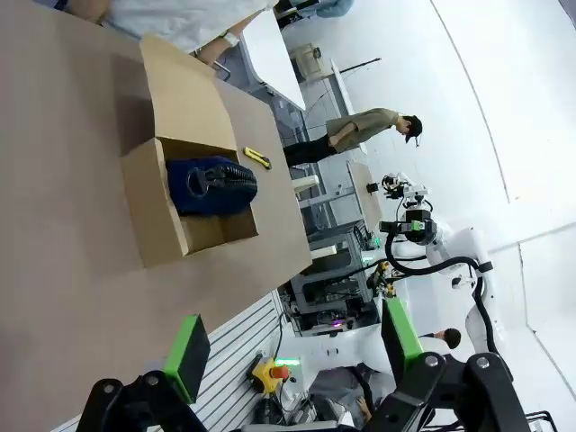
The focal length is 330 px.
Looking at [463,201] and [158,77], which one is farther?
[463,201]

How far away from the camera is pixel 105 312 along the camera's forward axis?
37.9cm

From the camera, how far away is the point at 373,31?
380.8cm

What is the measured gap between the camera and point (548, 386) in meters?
2.140

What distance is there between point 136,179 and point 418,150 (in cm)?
396.7

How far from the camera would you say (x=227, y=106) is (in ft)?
2.741

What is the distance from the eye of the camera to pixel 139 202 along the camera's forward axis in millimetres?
457

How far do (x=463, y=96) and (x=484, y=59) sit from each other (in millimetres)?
628

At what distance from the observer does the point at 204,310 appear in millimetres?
573

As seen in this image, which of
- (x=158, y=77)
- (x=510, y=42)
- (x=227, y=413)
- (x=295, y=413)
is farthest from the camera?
(x=510, y=42)

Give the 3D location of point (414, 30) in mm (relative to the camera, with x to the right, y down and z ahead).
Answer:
(1651, -2530, 3587)

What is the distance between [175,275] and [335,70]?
3244 millimetres

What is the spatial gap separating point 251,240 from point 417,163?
361.6 cm

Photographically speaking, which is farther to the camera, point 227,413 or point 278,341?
point 278,341

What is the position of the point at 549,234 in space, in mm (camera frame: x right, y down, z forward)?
(3287, 173, 3194)

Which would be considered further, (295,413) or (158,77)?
(295,413)

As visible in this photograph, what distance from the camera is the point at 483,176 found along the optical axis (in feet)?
11.651

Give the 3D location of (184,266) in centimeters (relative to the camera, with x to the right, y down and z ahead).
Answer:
(-18.7, 8.2, 55.5)

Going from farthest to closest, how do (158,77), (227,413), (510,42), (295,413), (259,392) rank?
(510,42) → (295,413) → (259,392) → (227,413) → (158,77)

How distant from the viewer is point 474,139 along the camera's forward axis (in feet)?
11.606

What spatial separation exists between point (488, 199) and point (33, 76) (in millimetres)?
4307

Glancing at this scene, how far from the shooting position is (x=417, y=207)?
0.883 m

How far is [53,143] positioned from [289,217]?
0.782 m
